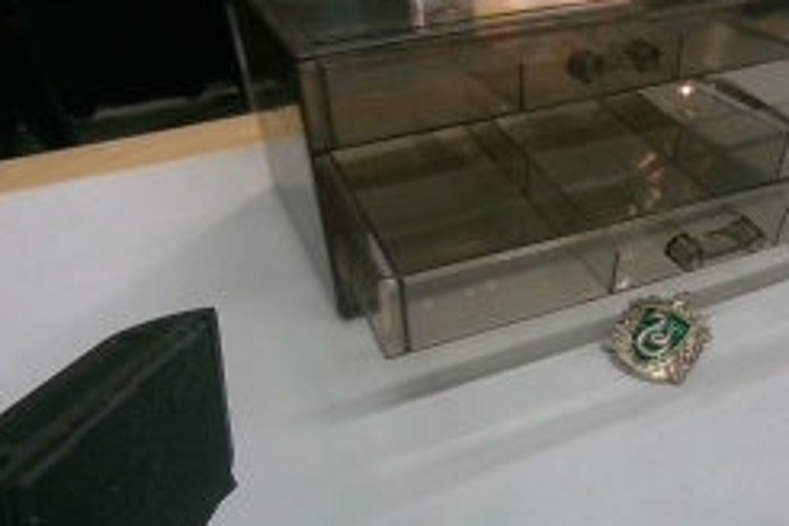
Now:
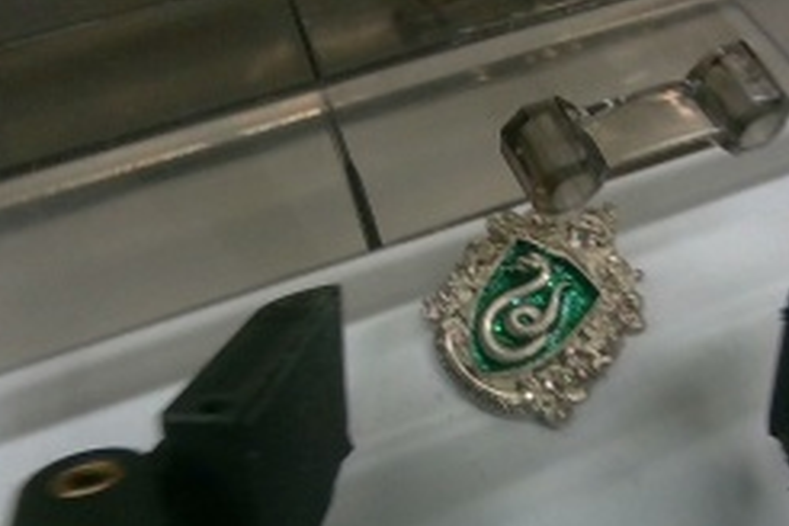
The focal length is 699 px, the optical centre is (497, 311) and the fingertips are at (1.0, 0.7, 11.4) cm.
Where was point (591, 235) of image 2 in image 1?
[681, 305]
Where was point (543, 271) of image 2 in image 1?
[662, 318]
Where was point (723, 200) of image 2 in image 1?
[730, 300]
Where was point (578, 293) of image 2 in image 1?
[680, 326]
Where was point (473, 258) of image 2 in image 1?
[626, 317]
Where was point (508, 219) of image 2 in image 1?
[640, 300]
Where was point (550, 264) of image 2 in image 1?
[665, 315]
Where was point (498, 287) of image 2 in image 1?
[642, 326]
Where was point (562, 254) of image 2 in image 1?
[670, 310]
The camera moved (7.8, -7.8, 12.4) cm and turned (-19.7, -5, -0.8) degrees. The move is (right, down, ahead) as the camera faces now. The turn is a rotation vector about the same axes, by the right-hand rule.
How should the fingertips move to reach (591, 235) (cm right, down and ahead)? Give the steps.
Match in image 1: (681, 305)
Lens distortion: small
Without the rotation = (681, 305) rotated by (19.7, 5, 0.8) degrees = (765, 53)
Parallax in y = 53 − 235 = -182 px
Pixels from centre = 53 − 311 = -258 px
Depth = (focal length × move down − pixels from centre × move ahead) ÷ parallax = (699 × (-7.8) − (-258) × 12.4) ÷ (-182) = (-5452.2 − (-3199.2)) ÷ (-182) = -2253 ÷ (-182) = 12.4 cm
Right of the camera = (x − centre x) × depth ÷ focal length = (591 − 497) × 12.4 ÷ 699 = 1.7 cm
Down from the camera = (y − centre y) × depth ÷ focal length = (235 − 311) × 12.4 ÷ 699 = -1.3 cm
From the fingertips = (right, down, depth) − fingertips = (1.7, -1.3, 12.4) − (1.0, 0.7, 11.4) = (0.7, -2.0, 1.0) cm
If I closed now, would that point be between the fingertips? no
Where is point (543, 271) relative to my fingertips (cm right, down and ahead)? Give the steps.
Match in image 1: (662, 318)
Lens distortion: small
Without the rotation = (662, 318) rotated by (19.7, 5, 0.8) degrees = (742, 68)
Parallax in y = 68 − 271 = -203 px
Pixels from centre = 68 − 311 = -243 px
Depth = (focal length × move down − pixels from centre × move ahead) ÷ parallax = (699 × (-7.8) − (-243) × 12.4) ÷ (-203) = (-5452.2 − (-3013.2)) ÷ (-203) = -2439 ÷ (-203) = 12.0 cm
Right of the camera = (x − centre x) × depth ÷ focal length = (543 − 497) × 12.0 ÷ 699 = 0.8 cm
Down from the camera = (y − centre y) × depth ÷ focal length = (271 − 311) × 12.0 ÷ 699 = -0.7 cm
From the fingertips = (right, down, depth) − fingertips = (0.8, -0.7, 12.0) − (1.0, 0.7, 11.4) = (-0.2, -1.4, 0.6) cm
If I closed now, would that point be between the fingertips? maybe
